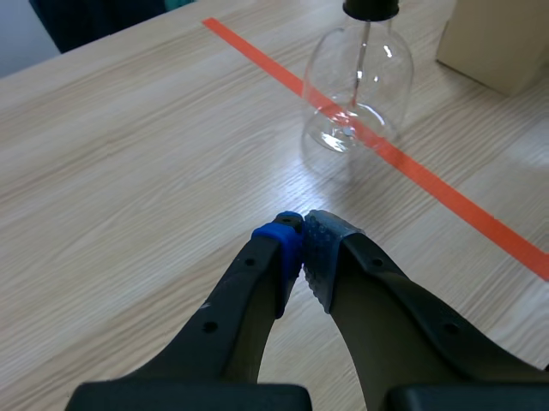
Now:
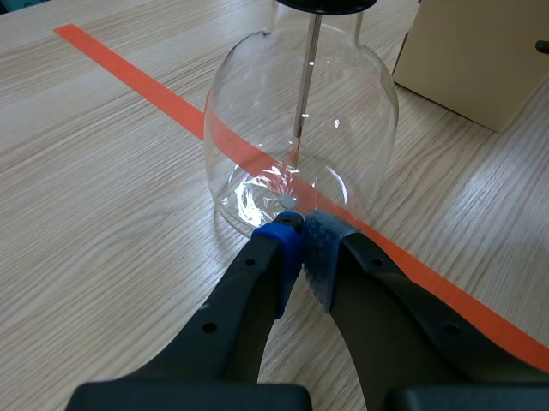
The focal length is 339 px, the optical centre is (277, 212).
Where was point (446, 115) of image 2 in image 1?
[471, 84]
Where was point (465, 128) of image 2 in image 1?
[483, 93]
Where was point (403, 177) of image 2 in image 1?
[428, 122]
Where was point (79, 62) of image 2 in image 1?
[219, 43]
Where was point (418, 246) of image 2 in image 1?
[428, 160]
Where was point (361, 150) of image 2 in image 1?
[390, 92]
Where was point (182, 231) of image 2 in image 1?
[284, 142]
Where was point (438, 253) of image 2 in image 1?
[441, 165]
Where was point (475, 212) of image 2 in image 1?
[474, 145]
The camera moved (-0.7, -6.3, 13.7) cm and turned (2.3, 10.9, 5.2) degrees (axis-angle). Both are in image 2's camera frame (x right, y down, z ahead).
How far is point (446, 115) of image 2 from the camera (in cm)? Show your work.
Match in image 1: (471, 84)
Lens distortion: small
Corrected for the turn = (471, 84) rotated by (-2.3, -10.9, -5.2) degrees = (381, 96)
Disparity in x = 381 - 446 = -65 px
Pixels from centre = 381 - 277 = 104 px
Depth = (focal length * move right - pixels from centre * move ahead) / disparity = (339 * (-0.7) - 104 * 13.7) / (-65) = (-237.3 - 1424.8) / (-65) = -1662.1 / (-65) = 25.6 cm
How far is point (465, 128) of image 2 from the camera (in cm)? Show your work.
Match in image 1: (483, 93)
Lens distortion: small
Corrected for the turn = (483, 93) rotated by (-2.3, -10.9, -5.2) degrees = (392, 104)
Disparity in x = 392 - 465 = -73 px
Pixels from centre = 392 - 277 = 115 px
Depth = (focal length * move right - pixels from centre * move ahead) / disparity = (339 * (-0.7) - 115 * 13.7) / (-73) = (-237.3 - 1575.5) / (-73) = -1812.8 / (-73) = 24.8 cm
